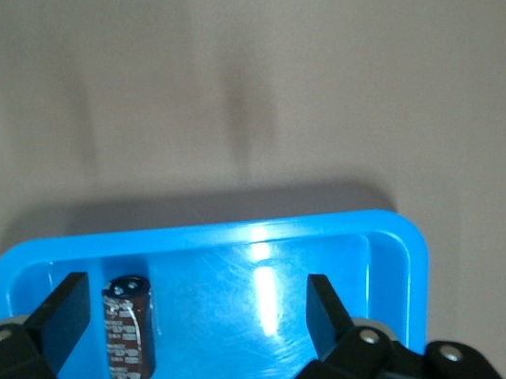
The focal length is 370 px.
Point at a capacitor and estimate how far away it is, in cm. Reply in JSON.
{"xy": [127, 327], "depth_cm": 21.9}
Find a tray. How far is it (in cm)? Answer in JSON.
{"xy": [229, 237], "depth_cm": 21.1}
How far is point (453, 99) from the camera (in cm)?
23.6
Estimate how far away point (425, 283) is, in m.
0.23
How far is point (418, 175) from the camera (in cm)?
24.4
